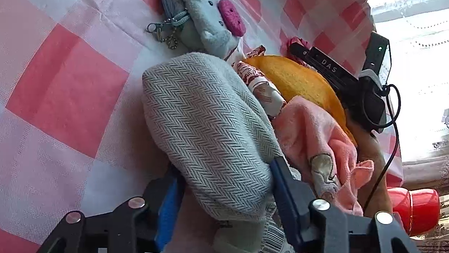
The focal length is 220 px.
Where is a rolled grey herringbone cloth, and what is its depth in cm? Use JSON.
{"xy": [210, 121], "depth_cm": 10.1}
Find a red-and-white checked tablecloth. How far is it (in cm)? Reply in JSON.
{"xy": [51, 78], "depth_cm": 8.6}
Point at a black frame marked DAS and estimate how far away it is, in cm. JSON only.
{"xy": [337, 74], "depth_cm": 24.7}
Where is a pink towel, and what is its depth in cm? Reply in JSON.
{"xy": [315, 139], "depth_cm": 14.3}
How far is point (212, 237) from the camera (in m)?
0.14
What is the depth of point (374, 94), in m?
0.22
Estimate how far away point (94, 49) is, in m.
0.11
